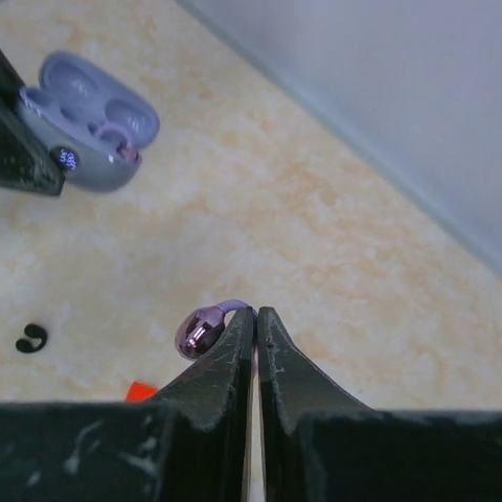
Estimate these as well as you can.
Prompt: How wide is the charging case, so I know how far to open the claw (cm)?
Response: 5.9

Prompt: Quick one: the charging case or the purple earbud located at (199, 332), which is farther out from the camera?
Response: charging case

